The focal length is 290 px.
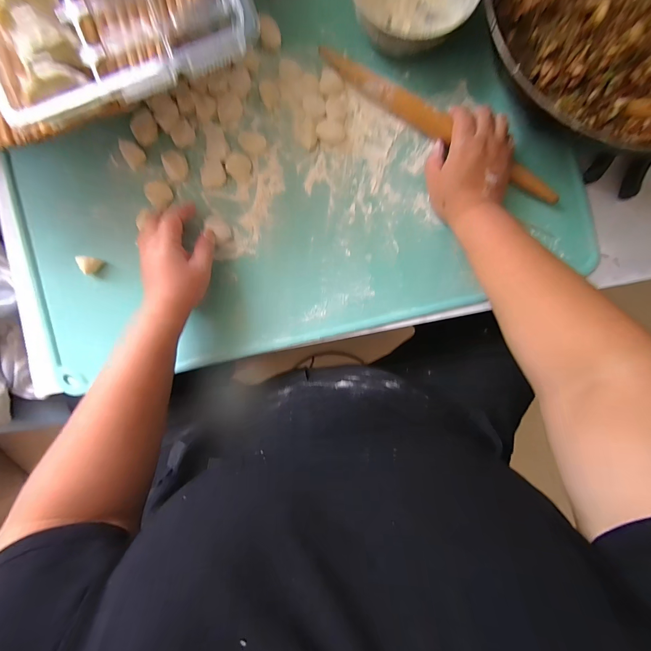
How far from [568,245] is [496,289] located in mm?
160

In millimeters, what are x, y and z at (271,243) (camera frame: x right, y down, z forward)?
(-69, -104, 372)

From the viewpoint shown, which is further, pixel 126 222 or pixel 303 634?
pixel 126 222

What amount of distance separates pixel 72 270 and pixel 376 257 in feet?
1.27

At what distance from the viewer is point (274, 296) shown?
0.38 metres

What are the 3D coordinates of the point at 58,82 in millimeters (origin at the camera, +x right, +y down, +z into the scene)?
(-206, -188, 228)

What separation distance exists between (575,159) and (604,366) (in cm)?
30.0

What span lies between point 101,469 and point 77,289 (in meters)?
0.25

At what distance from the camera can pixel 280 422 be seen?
0.30m

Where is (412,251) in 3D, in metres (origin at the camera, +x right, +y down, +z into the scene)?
(0.109, -0.092, 0.369)

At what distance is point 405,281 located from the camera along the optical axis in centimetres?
37.0

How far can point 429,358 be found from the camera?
46.1 cm

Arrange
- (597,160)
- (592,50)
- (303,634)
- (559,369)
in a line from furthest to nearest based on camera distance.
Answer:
1. (597,160)
2. (592,50)
3. (559,369)
4. (303,634)

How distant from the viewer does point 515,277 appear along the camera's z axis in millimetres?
272

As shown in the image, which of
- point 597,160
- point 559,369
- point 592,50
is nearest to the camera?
point 559,369

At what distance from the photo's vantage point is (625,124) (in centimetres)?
29.7

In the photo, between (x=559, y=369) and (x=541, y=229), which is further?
(x=541, y=229)

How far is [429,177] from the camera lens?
348 millimetres

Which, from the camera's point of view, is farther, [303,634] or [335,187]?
[335,187]

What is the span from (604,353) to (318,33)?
45.9 centimetres

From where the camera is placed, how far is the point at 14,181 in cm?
37.5

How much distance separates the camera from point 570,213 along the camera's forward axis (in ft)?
1.17

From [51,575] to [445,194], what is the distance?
1.517 ft
